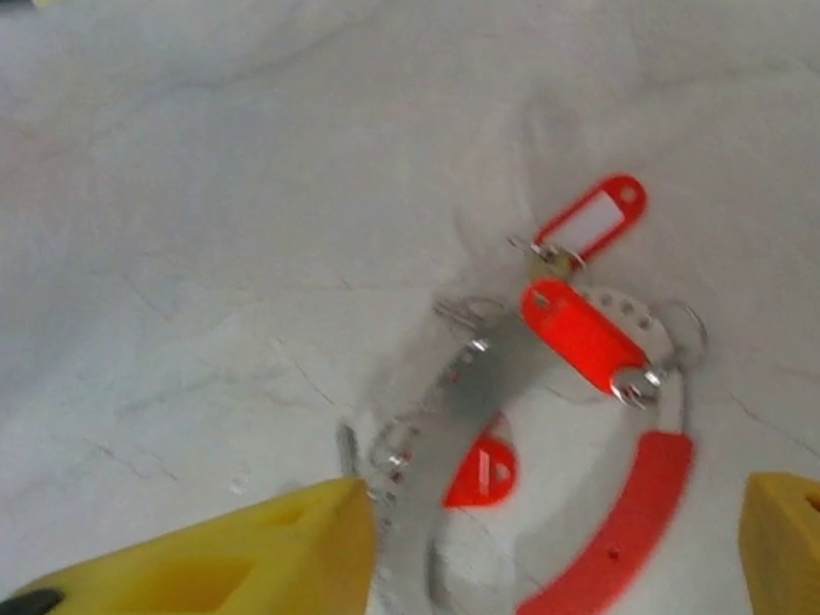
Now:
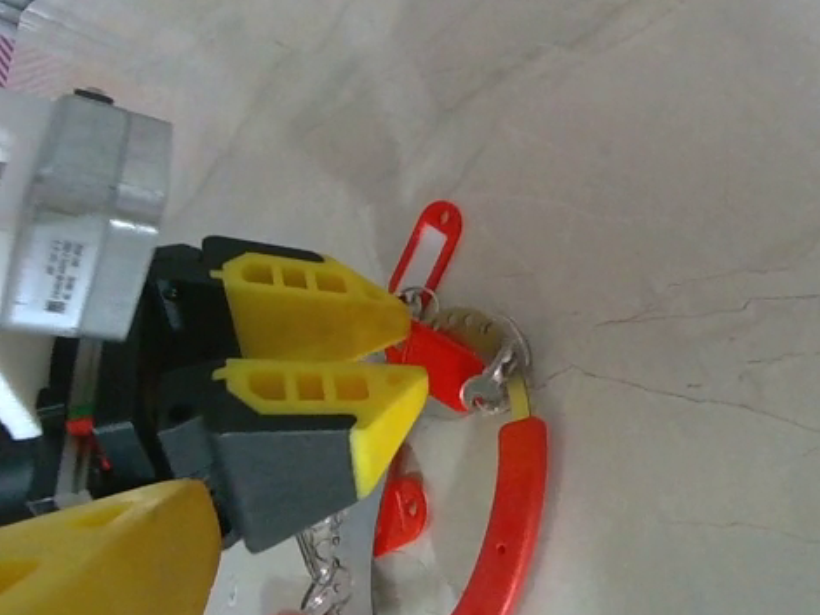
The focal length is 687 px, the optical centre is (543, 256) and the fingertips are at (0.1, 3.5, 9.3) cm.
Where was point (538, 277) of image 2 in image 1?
[720, 296]
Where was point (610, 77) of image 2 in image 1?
out of view
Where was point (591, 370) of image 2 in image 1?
[756, 412]
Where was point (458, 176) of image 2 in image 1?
[650, 157]
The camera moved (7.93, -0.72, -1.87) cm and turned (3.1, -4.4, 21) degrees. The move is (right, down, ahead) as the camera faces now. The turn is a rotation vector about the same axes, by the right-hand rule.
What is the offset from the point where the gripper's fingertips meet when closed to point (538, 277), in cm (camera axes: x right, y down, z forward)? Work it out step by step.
Match in image 1: (720, 296)
Lens distortion: small
With the camera's turn undone = (720, 296) rotated by (-3.1, 4.4, -21) degrees = (786, 256)
Parallax in x = 786 - 538 = 248 px
Pixels from centre = 786 - 543 = 243 px
Depth = (focal length * move right - pixels from centre * move ahead) / parallax = (687 * 7.93 - 243 * (-1.87)) / 248 = (5447.91 - (-454.41)) / 248 = 5902.32 / 248 = 23.8 cm
Right of the camera = (x - centre x) * depth / focal length = (538 - 543) * 23.8 / 687 = -0.2 cm
Down from the camera = (y - centre y) * depth / focal length = (277 - 256) * 23.8 / 687 = 0.7 cm
Offset = (right, down, depth) - fingertips = (-0.2, 0.7, 23.8) - (0.1, 3.5, 9.3) = (-0.3, -2.8, 14.5) cm
Is that point where the fingertips would close? no
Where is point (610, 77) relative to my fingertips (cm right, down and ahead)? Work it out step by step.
Match in image 1: out of view, so can't triangulate
Depth ~ 23.8 cm
Right of the camera = (x - centre x) * depth / focal length = (610 - 543) * 23.8 / 687 = 2.3 cm
Down from the camera = (y - centre y) * depth / focal length = (77 - 256) * 23.8 / 687 = -6.2 cm
Offset = (right, down, depth) - fingertips = (2.3, -6.2, 23.8) - (0.1, 3.5, 9.3) = (2.2, -9.7, 14.5) cm
Is that point where the fingertips would close? no
